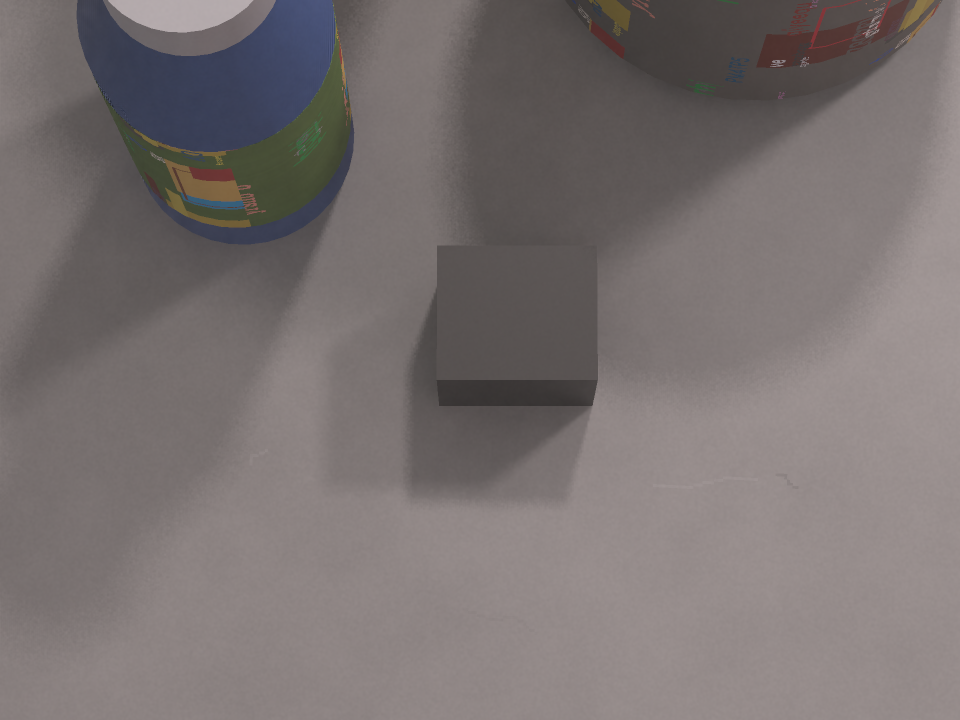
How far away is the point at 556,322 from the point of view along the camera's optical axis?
0.547 meters

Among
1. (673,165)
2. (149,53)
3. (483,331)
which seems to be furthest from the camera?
(673,165)

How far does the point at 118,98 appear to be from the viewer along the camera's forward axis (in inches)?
19.54

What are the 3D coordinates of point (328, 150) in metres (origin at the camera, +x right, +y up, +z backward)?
(-0.028, 0.039, -0.548)

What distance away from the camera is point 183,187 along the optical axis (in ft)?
1.766

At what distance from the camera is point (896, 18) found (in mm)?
547

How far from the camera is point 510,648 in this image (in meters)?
0.565

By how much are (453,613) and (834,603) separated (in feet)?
0.238

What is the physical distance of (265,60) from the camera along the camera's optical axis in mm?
485

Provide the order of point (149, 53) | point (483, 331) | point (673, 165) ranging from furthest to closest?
point (673, 165) > point (483, 331) > point (149, 53)

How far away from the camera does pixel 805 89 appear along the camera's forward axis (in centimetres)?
57.3

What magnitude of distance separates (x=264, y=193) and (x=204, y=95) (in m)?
0.057

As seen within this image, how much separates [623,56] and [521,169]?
30 mm

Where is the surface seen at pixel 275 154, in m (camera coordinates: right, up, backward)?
(-0.036, 0.036, -0.521)

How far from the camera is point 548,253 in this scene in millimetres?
549

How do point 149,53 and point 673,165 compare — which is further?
point 673,165

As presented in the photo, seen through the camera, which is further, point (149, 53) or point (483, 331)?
point (483, 331)

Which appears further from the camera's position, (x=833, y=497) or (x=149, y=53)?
(x=833, y=497)

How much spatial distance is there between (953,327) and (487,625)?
107mm

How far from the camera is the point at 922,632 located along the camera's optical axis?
565 millimetres

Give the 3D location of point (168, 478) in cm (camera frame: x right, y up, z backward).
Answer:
(-6.0, -2.3, -57.1)

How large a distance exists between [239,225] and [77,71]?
2.03 inches

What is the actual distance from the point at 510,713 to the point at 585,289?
0.082 metres
